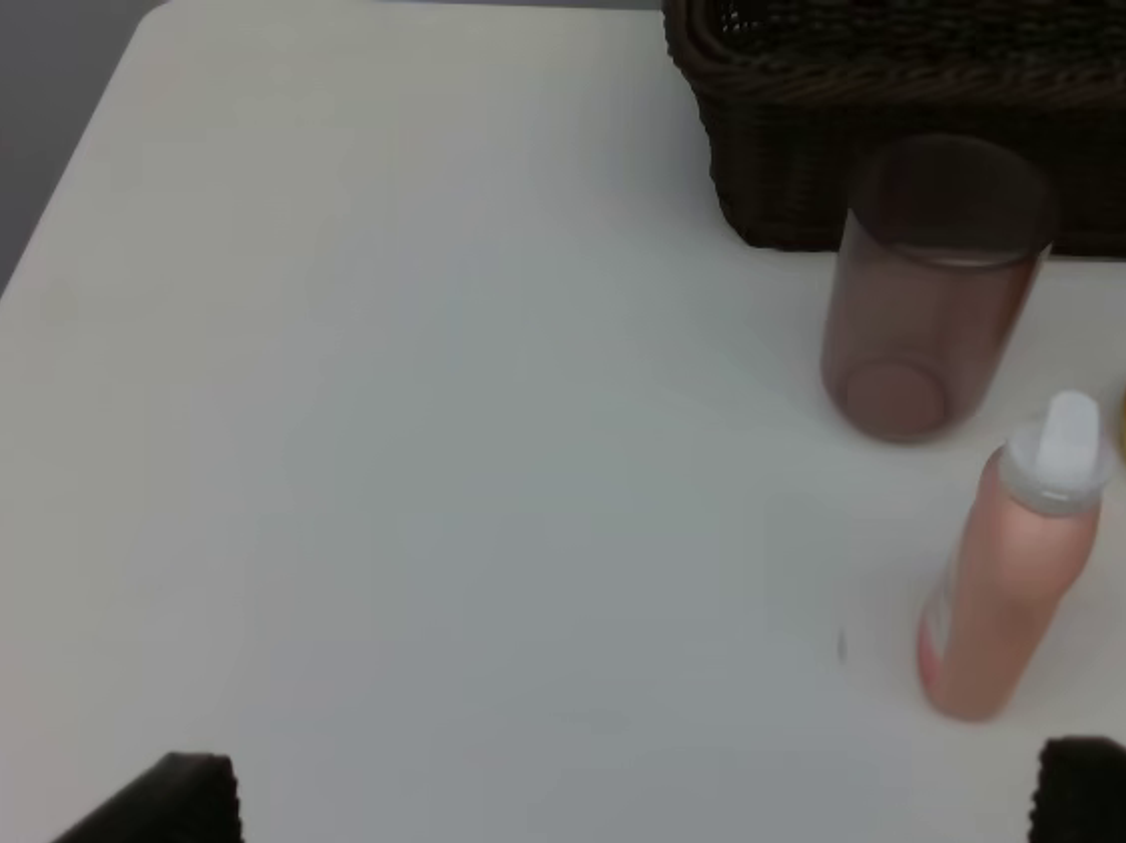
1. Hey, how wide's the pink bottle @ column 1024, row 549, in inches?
1.3 in
